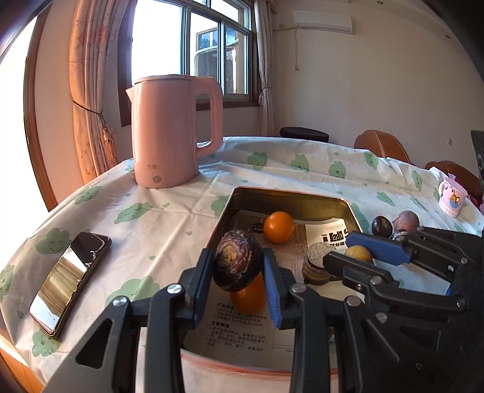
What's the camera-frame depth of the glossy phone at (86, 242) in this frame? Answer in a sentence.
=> Measured from the camera, the glossy phone at (86, 242) is 18.7 centimeters away.
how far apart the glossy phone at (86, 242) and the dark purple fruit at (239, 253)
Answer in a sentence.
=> As the crow flies, the glossy phone at (86, 242) to the dark purple fruit at (239, 253) is 22.1 centimeters.
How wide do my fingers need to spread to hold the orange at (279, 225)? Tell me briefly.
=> In reality, the orange at (279, 225) is 3.7 centimeters wide.
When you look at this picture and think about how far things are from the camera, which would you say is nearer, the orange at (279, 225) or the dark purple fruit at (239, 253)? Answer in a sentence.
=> Between the orange at (279, 225) and the dark purple fruit at (239, 253), the one that comes first in depth is the dark purple fruit.
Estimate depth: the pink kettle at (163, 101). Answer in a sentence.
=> The range from the camera to the pink kettle at (163, 101) is 26.4 centimeters.
